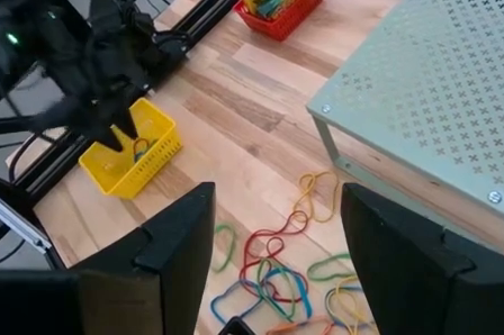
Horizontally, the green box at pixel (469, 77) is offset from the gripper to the right.
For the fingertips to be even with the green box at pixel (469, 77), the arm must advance 25 centimetres.
